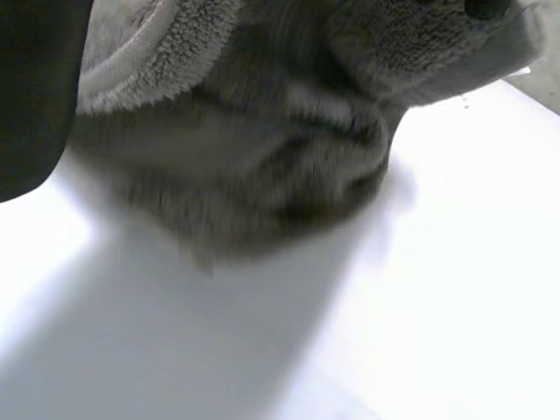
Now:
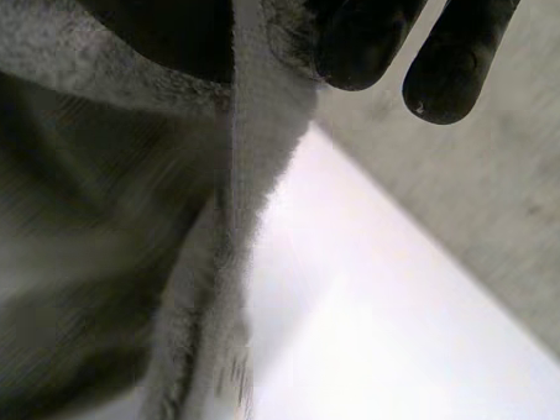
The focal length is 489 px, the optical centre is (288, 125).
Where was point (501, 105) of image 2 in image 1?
out of view
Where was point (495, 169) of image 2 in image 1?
out of view
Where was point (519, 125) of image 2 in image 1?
out of view
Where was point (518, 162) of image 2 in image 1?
out of view
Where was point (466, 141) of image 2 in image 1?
out of view
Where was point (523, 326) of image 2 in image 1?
out of view
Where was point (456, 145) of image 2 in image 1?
out of view
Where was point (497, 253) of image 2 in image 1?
out of view
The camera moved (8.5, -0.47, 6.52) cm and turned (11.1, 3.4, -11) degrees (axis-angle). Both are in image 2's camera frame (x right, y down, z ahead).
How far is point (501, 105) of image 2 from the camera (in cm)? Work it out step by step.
Match in image 1: out of view, so can't triangulate
Estimated depth ≈ 53.9 cm
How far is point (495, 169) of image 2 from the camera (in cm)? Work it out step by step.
Match in image 1: out of view, so can't triangulate
Estimated depth ≈ 54.9 cm
